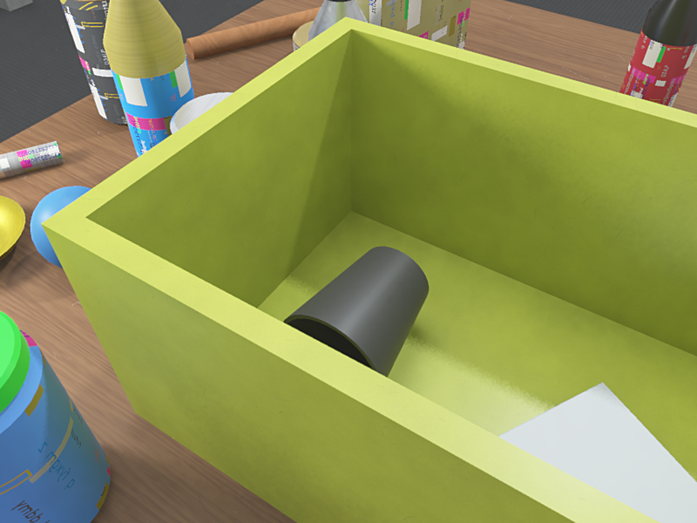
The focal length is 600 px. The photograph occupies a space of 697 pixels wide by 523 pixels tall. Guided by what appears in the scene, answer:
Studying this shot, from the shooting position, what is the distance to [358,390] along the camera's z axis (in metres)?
0.216

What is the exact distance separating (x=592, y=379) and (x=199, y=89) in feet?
1.699

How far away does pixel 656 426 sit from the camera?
1.276 ft

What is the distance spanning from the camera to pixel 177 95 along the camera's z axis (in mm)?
498

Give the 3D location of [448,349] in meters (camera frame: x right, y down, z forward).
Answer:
(0.072, 0.064, 0.431)

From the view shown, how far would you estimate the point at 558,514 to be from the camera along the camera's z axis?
186mm

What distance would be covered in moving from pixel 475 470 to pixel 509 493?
0.013 metres

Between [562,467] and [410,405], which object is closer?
[410,405]

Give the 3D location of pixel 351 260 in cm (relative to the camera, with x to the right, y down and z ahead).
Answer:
(0.3, -0.1, 49.4)

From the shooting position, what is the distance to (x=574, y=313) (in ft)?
1.491

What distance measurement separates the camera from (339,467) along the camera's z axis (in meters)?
0.261

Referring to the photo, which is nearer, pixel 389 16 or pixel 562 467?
pixel 562 467

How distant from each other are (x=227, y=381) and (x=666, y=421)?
11.53 inches

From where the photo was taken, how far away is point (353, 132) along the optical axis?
47.6cm

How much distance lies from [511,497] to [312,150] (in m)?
0.298

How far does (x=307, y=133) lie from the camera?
422 millimetres

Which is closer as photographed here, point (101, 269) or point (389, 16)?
point (101, 269)
